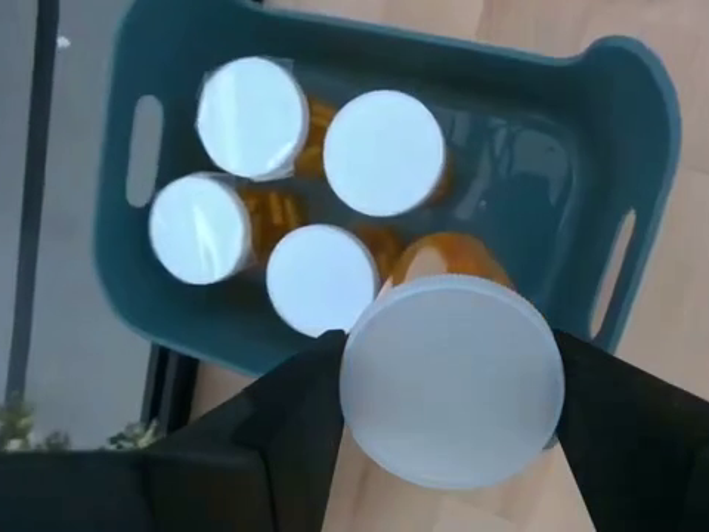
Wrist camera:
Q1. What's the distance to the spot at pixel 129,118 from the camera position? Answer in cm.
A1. 20.0 cm.

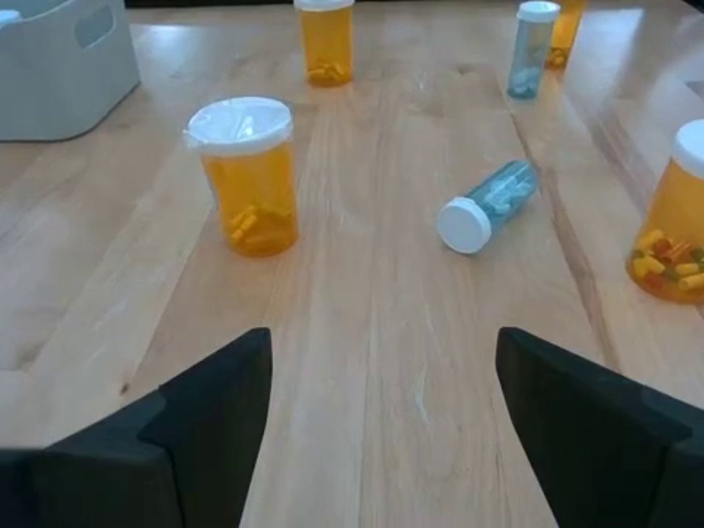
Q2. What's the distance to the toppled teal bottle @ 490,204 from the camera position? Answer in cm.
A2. 23.3 cm.

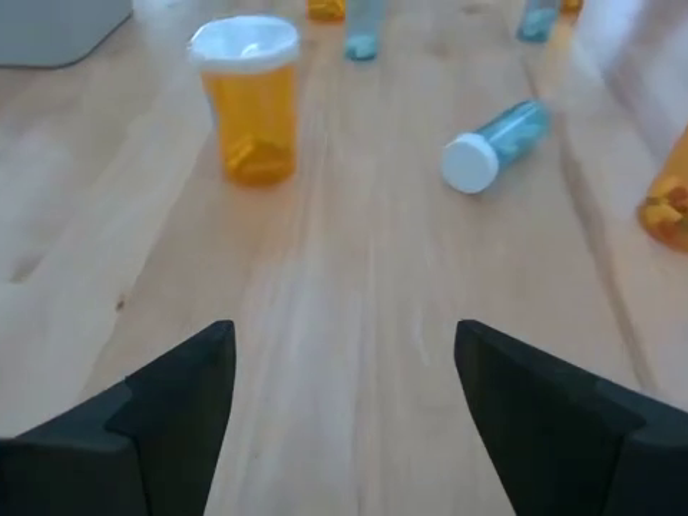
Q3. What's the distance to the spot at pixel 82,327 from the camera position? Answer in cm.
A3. 16.9 cm.

